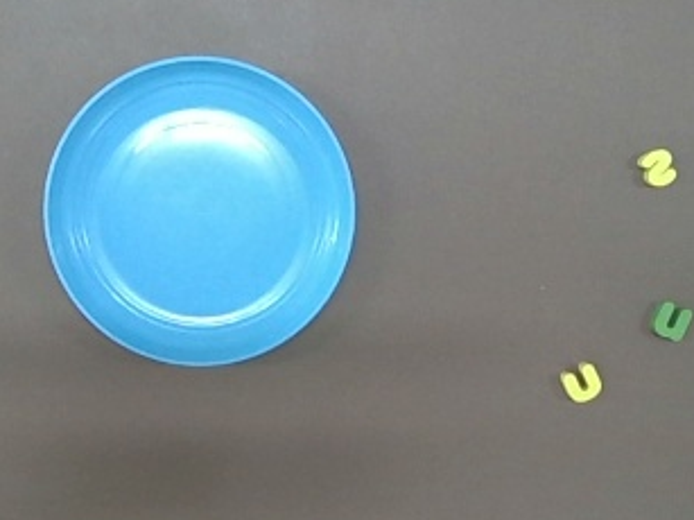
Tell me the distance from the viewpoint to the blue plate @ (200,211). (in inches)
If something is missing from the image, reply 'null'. 22.4 inches.
